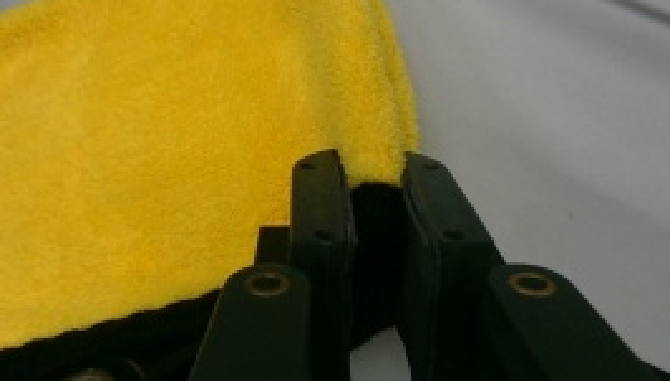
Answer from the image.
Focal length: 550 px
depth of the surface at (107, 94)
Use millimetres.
Roughly 181 millimetres
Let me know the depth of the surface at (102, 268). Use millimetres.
Roughly 152 millimetres
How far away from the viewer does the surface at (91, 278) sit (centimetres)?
Roughly 15.1 centimetres
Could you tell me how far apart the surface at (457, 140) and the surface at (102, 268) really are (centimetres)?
Roughly 10.4 centimetres
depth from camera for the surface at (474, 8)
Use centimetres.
Roughly 16.1 centimetres
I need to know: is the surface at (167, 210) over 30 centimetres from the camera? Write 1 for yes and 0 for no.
0
